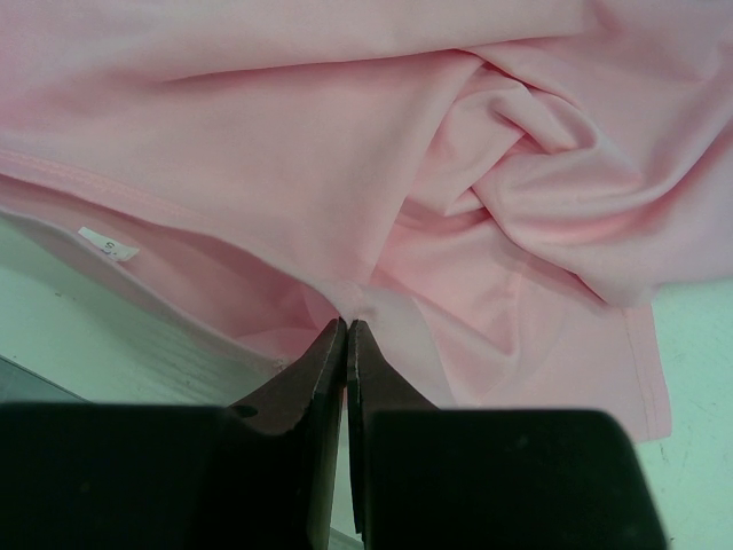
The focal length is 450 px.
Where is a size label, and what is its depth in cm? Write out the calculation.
Pixel: (120, 252)
Edges: (82, 237), (132, 257)
Size in the image = sqrt((132 - 82)**2 + (257 - 237)**2) = 54 px
Actual size ~ 2.5 cm
Depth = focal length * actual size / size in the image = 450 * 2.5 / 54 = 20.8 cm
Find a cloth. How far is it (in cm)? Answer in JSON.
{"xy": [482, 178], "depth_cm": 25.2}
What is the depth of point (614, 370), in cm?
26.7
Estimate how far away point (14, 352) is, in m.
0.203
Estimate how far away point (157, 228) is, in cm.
22.2
